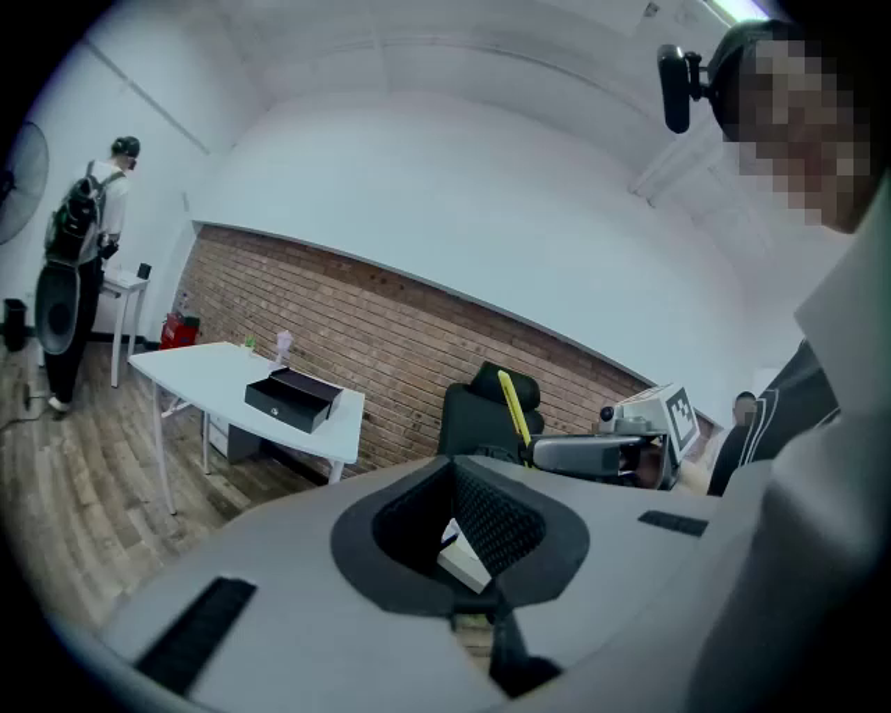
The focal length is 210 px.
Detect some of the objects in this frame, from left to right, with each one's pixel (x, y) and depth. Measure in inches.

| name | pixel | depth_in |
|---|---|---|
| black open box | [301, 401] | 24.3 |
| black office chair | [476, 417] | 35.6 |

